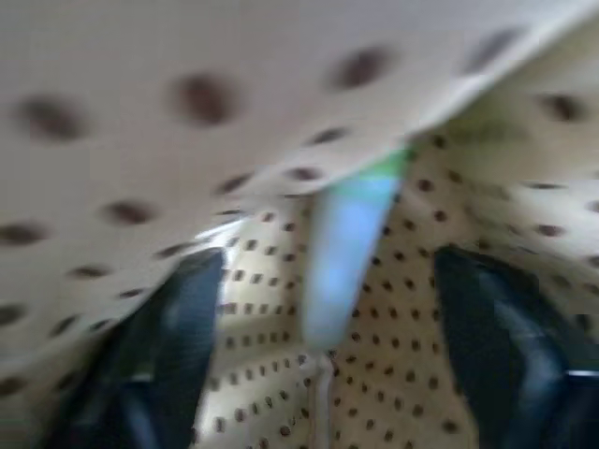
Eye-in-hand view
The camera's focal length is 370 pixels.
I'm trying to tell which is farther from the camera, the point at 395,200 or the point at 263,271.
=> the point at 263,271
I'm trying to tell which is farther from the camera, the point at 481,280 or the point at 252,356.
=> the point at 252,356
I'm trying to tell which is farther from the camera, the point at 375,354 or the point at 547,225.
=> the point at 375,354
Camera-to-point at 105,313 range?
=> 2.6 in
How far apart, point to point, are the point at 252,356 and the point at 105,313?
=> 3.0 in
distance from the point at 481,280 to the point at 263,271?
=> 2.8 in
